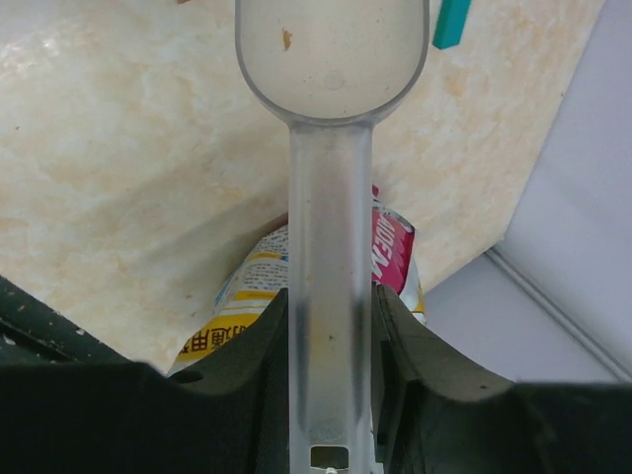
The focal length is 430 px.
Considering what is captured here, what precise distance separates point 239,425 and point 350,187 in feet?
0.274

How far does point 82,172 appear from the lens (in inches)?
11.87

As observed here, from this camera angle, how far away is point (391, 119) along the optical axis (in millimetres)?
446

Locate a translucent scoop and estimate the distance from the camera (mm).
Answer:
[332,58], 109 mm

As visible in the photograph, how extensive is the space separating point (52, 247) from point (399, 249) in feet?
0.996

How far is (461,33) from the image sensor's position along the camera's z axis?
0.393 m

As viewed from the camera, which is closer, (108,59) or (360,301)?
(360,301)

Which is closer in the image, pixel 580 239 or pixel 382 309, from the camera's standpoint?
pixel 382 309

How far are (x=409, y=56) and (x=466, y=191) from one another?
604 mm

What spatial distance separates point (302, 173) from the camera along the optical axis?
12.2cm

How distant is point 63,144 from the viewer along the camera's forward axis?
282mm

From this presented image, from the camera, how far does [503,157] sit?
663mm

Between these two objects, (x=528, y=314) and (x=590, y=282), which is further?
(x=528, y=314)

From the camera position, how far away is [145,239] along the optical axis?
37.6 cm

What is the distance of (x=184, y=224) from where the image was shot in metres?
0.388

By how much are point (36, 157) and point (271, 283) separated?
0.596ft

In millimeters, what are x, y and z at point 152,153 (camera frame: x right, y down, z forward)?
(-121, -62, 322)

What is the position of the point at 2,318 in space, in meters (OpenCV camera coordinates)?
(-0.252, 0.066, 0.353)
